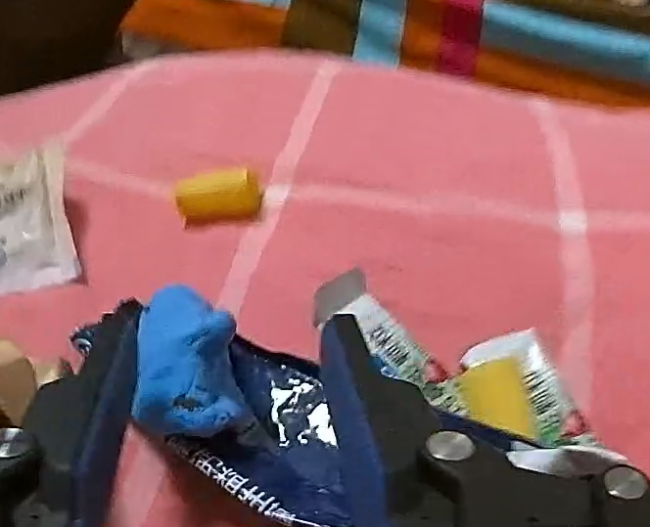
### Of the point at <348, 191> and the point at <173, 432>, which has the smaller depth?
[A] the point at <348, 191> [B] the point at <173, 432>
B

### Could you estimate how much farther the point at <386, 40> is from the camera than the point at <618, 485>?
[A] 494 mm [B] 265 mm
A

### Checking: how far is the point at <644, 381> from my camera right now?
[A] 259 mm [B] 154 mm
B

